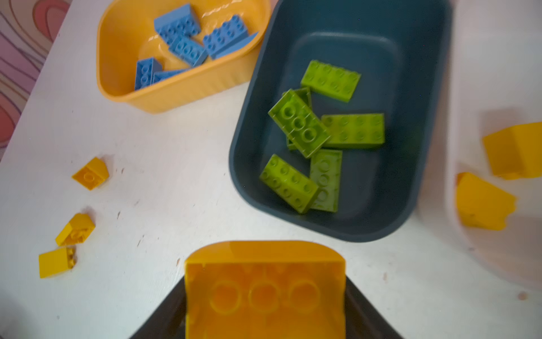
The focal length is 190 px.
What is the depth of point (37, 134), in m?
0.368
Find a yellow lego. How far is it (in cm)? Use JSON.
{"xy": [266, 290], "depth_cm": 7.5}
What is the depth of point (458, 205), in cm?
16.6
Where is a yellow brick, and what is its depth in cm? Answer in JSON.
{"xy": [57, 262], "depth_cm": 27.7}
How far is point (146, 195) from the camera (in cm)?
28.3
